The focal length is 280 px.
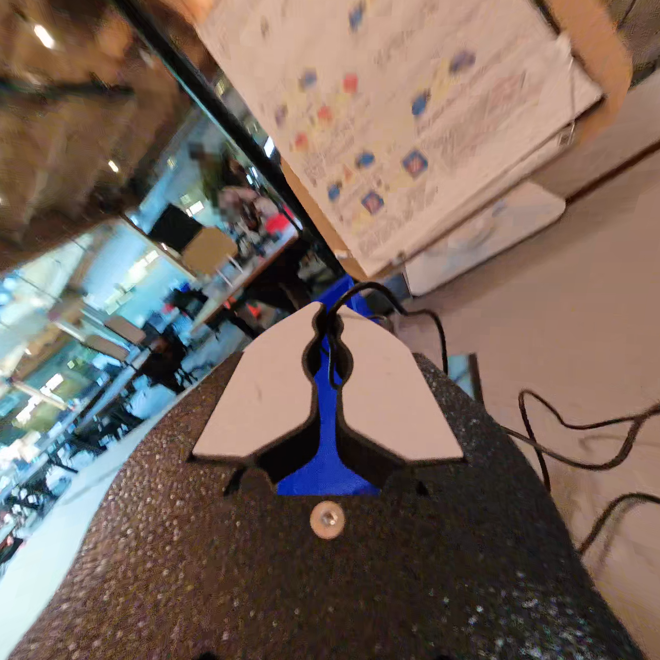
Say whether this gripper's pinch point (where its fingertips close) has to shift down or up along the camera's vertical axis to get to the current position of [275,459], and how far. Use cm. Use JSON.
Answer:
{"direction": "down", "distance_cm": 4.1}

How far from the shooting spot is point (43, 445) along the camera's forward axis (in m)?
4.323

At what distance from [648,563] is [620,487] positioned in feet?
0.127

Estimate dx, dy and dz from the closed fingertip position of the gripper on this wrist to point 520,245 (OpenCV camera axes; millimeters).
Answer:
(258, -104, 232)

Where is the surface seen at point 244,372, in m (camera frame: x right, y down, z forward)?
(-0.027, 0.013, 0.086)

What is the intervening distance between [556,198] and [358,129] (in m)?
0.283

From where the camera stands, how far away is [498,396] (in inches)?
10.62

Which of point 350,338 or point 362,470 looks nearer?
point 362,470

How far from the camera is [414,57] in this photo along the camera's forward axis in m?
0.310

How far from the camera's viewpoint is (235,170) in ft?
9.403

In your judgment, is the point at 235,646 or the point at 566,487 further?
the point at 566,487

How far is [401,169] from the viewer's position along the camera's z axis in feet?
1.117

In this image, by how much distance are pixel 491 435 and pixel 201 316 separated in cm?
239.0

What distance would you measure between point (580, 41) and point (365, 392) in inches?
16.60

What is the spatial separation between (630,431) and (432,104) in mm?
361

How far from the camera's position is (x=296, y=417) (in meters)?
0.072

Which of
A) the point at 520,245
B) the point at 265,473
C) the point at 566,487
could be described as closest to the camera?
the point at 265,473

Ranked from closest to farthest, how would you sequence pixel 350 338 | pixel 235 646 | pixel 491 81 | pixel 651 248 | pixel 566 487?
pixel 235 646 < pixel 350 338 < pixel 566 487 < pixel 651 248 < pixel 491 81

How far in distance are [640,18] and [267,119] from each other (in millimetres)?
3264

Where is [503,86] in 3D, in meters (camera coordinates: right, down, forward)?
(0.183, -0.257, 0.292)

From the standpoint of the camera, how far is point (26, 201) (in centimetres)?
416.2

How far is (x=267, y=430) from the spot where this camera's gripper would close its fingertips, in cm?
8.4

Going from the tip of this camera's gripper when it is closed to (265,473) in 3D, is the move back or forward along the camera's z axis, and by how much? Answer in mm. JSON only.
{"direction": "back", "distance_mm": 83}

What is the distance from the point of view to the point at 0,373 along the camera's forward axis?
469.1 cm

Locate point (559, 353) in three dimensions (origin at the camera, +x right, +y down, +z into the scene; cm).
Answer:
(21.3, 2.2, 25.7)

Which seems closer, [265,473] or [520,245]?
[265,473]

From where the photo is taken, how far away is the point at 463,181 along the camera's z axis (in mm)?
321
